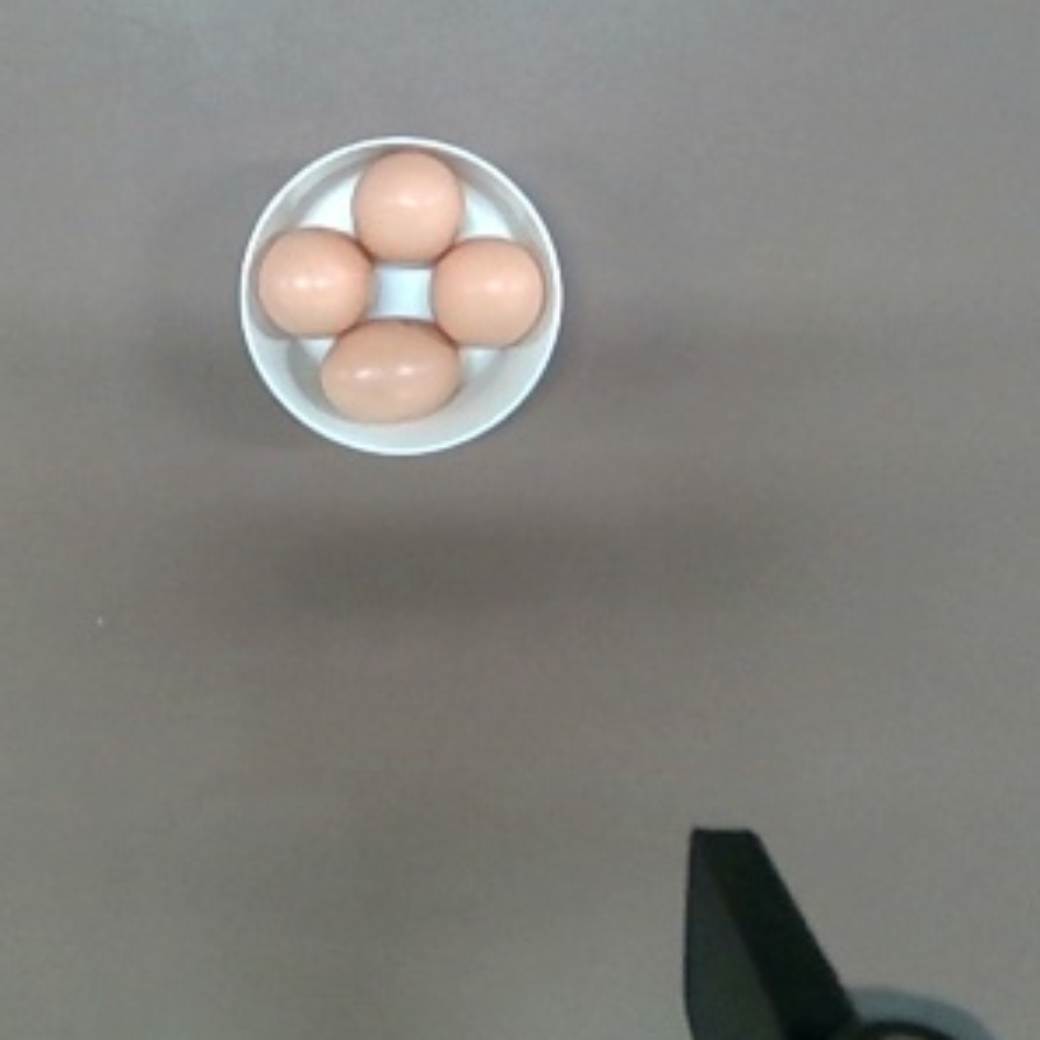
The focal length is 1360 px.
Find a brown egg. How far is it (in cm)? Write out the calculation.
Position in the image: (393, 372)
Opposite edges: (323, 371), (460, 371)
Apparent size = 460 − 323 = 137 px
Real size ≈ 5.2 cm
Distance from the camera = focal length × real size ÷ apparent size = 1360 × 5.2 ÷ 137 = 51.6 cm
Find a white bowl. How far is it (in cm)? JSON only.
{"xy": [316, 201], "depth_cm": 53.1}
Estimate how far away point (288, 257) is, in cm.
50.1
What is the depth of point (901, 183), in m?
0.536
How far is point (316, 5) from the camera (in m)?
0.529
